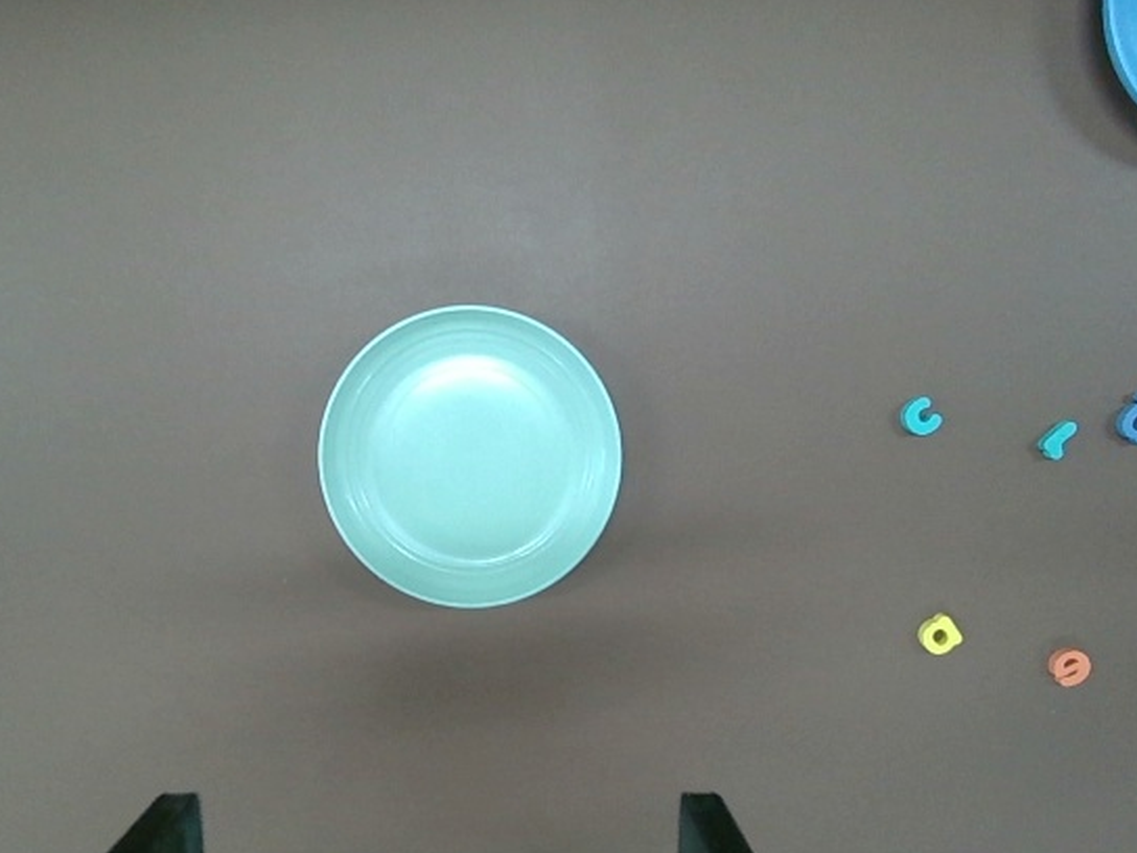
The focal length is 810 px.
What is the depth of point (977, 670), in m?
0.58
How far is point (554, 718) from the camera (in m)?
0.58
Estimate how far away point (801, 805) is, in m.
0.59
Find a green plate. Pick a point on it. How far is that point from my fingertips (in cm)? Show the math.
Where the fingertips would meet: at (442, 811), depth ≈ 16.4 cm
Green plate: at (471, 456), depth ≈ 54.9 cm
Ahead = object depth − fingertip depth = 54.9 − 16.4 = 38.5 cm
Right of the fingertips ≈ -0.5 cm
Down from the fingertips ≈ -9.5 cm
Total distance = √(ahead² + right² + down²) = √(38.5² + (-0.5)² + (-9.5)²) = 39.7 cm
